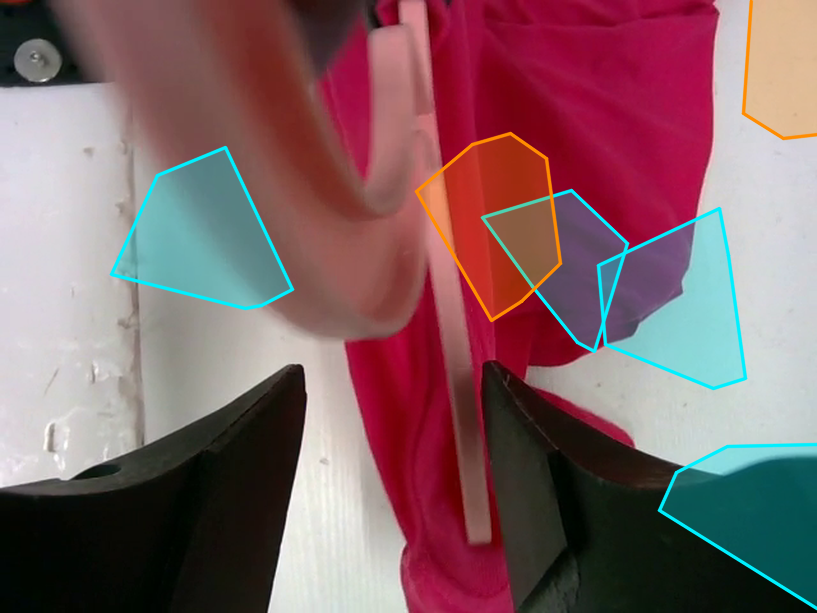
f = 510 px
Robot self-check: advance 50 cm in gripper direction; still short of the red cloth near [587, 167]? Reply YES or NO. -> NO
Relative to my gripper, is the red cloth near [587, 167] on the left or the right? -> right
